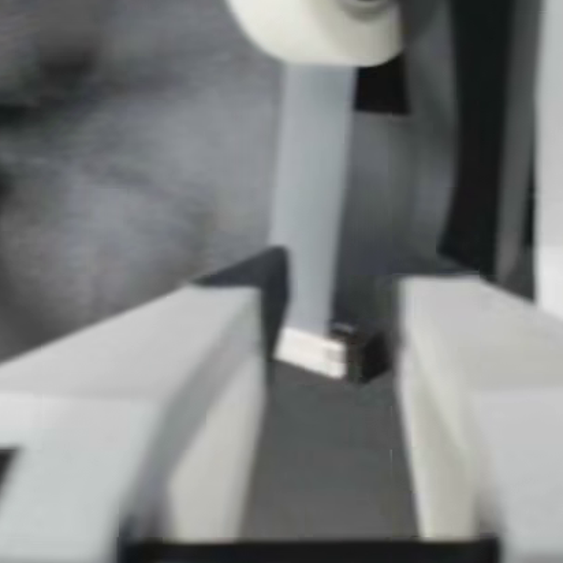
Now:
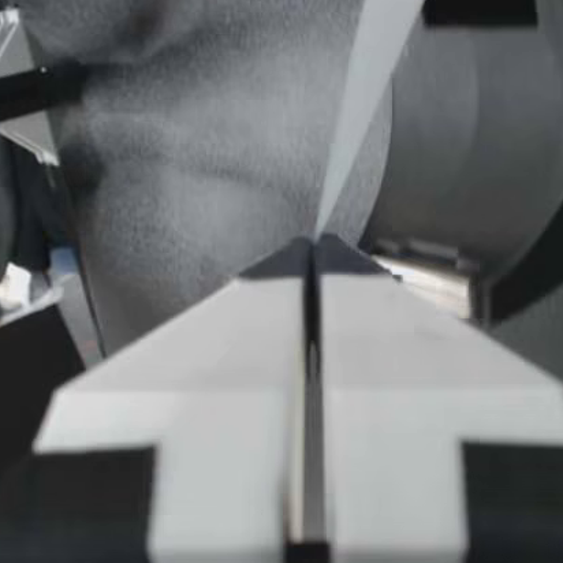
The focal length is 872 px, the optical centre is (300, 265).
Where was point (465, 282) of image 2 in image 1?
[342, 340]
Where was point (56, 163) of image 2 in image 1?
out of view
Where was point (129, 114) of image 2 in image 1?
[32, 155]
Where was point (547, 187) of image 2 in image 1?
[416, 256]
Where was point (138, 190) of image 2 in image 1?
[39, 229]
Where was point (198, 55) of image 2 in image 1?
[104, 104]
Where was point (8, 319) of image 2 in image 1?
out of view
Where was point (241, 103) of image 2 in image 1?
[143, 152]
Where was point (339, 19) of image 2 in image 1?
[239, 83]
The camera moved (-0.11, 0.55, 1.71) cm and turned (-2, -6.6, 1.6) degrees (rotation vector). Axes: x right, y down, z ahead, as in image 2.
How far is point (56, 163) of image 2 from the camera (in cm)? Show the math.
In image 1: out of view, so can't triangulate
Depth by eye ≈ 41.3 cm
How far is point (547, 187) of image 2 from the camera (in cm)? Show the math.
In image 1: (416, 256)
Lens distortion: small
Corrected for the turn = (416, 256) rotated by (2, 6.6, -1.6) degrees = (520, 220)
Parallax in y = 220 − 187 = 33 px
Pixels from centre = 220 − 265 = -45 px
Depth = (focal length × move down − pixels from centre × move ahead) / parallax = (872 × 0.55 − (-45) × 1.71) / 33 = (479.6 − (-76.95)) / 33 = 556.55 / 33 = 16.9 cm
